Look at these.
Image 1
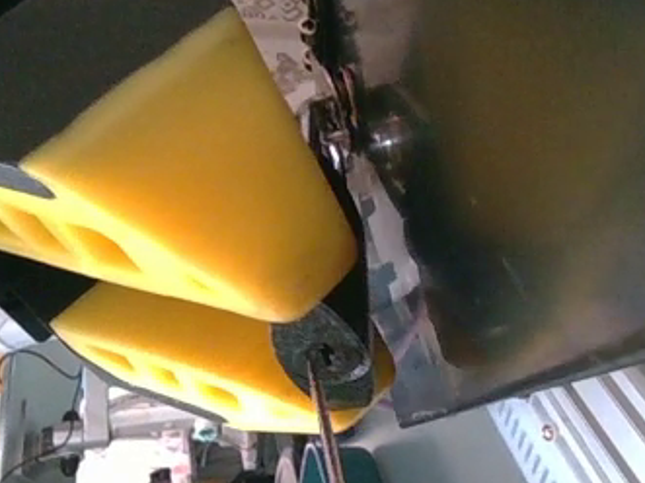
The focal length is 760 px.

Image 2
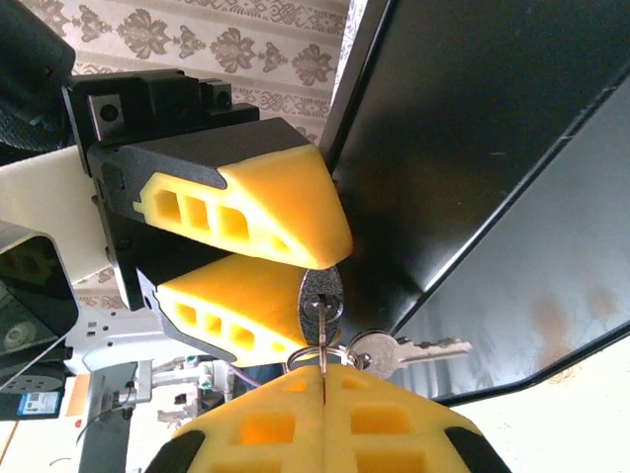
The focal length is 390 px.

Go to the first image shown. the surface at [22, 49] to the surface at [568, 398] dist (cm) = 40
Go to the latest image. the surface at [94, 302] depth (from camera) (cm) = 65
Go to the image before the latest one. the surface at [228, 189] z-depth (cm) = 10
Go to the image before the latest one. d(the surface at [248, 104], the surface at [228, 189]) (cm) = 1
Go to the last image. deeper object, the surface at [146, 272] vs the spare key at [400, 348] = surface at [146, 272]
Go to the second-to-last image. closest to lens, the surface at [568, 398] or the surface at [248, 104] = surface at [248, 104]
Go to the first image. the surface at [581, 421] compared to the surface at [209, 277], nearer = surface at [209, 277]
